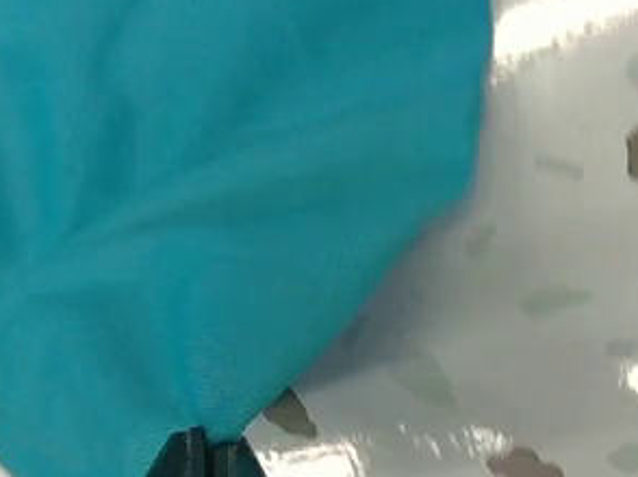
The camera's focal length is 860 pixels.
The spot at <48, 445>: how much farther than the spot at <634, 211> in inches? 1.9 inches
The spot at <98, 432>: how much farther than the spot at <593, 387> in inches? 1.5 inches
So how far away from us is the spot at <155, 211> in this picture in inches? 9.1 inches
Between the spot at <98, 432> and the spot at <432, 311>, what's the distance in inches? 4.1 inches
